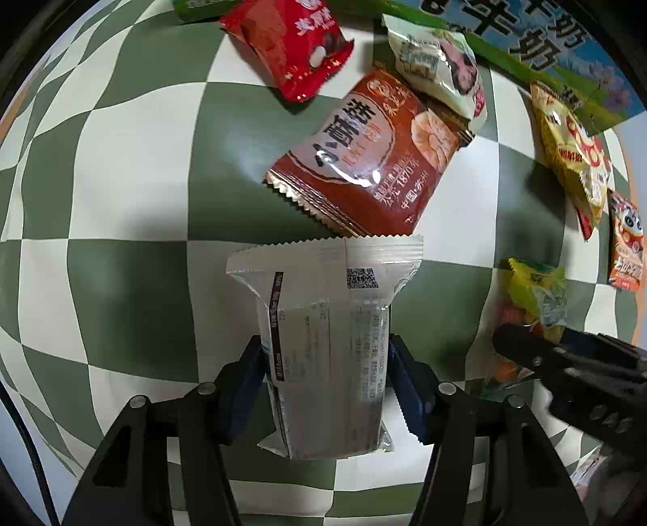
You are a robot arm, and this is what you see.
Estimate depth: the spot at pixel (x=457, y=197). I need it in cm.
13.1 centimeters
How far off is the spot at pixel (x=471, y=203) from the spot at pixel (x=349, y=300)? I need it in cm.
10.9 centimeters
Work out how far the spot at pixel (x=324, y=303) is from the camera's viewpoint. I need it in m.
0.087 meters
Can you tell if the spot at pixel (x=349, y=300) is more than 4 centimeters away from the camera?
yes
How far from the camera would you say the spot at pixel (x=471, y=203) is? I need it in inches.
5.2 inches
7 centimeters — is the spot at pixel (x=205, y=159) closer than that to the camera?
no
